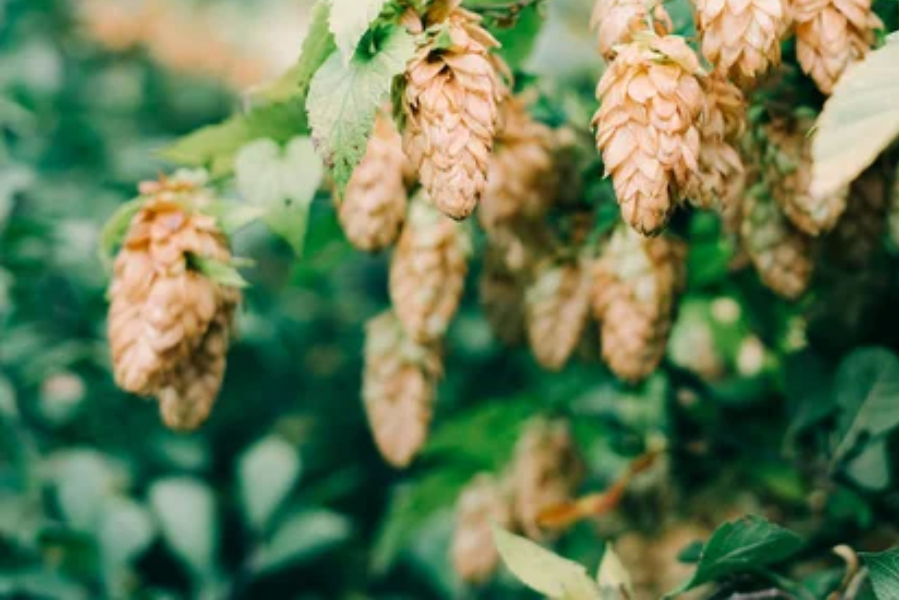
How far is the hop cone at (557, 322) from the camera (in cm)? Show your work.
Edge pixels: (556, 262), (556, 370)
Actual size ≈ 2.6 cm
Size in pixels = 370 - 262 = 108 px
Focal length ≈ 2400 px
Depth = focal length · actual size / size in pixels = 2400 · 2.6 / 108 = 57.8 cm
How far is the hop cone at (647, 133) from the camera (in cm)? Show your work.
Edge pixels: (652, 29), (636, 231)
Actual size ≈ 3.9 cm
Size in pixels = √((652 - 636)² + (231 - 29)²) = 203 px
Depth = focal length · actual size / size in pixels = 2400 · 3.9 / 203 = 46.1 cm
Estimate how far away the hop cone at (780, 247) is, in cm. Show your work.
Edge pixels: (741, 198), (809, 284)
Actual size ≈ 2.4 cm
Size in pixels = √((809 - 741)² + (284 - 198)²) = 110 px
Depth = focal length · actual size / size in pixels = 2400 · 2.4 / 110 = 52.4 cm
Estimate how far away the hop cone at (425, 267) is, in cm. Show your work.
Edge pixels: (454, 219), (411, 339)
Actual size ≈ 2.9 cm
Size in pixels = √((454 - 411)² + (339 - 219)²) = 127 px
Depth = focal length · actual size / size in pixels = 2400 · 2.9 / 127 = 54.8 cm
